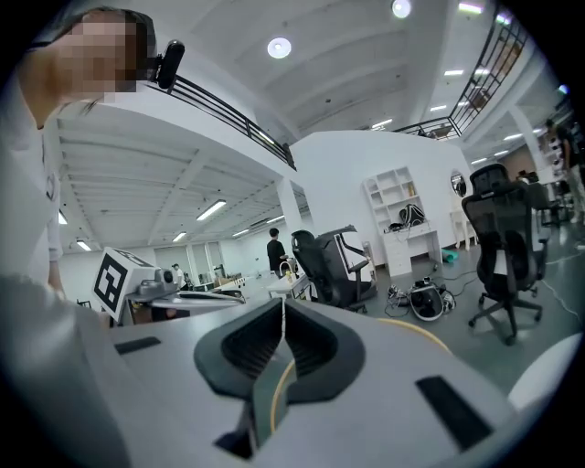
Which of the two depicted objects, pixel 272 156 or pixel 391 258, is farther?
pixel 272 156

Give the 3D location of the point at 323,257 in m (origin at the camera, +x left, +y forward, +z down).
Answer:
(-0.303, 1.084, 0.193)

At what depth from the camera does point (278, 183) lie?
8.853ft

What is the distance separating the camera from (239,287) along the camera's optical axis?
399.1 cm

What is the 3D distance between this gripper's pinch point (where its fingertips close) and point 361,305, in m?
1.75

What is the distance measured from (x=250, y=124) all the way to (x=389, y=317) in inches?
152.85

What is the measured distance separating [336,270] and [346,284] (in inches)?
14.08

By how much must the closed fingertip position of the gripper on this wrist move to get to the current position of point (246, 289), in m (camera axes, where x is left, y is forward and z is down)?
(1.249, 4.058, 1.742)

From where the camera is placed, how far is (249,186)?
9.834 ft

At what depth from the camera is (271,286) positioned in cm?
206.2

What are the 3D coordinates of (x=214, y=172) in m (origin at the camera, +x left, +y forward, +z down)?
(1.192, 2.057, -1.027)

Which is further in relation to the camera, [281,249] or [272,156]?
[281,249]

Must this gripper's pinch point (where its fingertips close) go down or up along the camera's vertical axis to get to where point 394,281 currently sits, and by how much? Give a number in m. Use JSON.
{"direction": "down", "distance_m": 0.705}

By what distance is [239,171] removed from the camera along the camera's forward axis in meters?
2.32

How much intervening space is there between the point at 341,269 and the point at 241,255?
210.81 inches

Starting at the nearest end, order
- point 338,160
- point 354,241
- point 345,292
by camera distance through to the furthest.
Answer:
point 345,292, point 354,241, point 338,160

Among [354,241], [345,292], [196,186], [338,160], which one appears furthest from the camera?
[338,160]

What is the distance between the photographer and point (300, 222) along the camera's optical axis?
2598 millimetres

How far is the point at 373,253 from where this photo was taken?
254.6cm

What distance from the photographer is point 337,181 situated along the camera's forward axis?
9.290 ft

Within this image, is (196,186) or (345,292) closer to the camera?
(345,292)

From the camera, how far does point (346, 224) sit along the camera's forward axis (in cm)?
278.9

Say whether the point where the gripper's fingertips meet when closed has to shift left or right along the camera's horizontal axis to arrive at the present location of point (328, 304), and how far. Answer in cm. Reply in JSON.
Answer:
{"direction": "right", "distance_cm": 38.6}

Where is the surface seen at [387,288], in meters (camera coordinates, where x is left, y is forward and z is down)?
(-1.488, 1.676, 0.806)

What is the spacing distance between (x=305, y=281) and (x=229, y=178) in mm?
2334

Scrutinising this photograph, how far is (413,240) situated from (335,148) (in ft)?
8.63

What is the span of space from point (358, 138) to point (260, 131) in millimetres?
2226
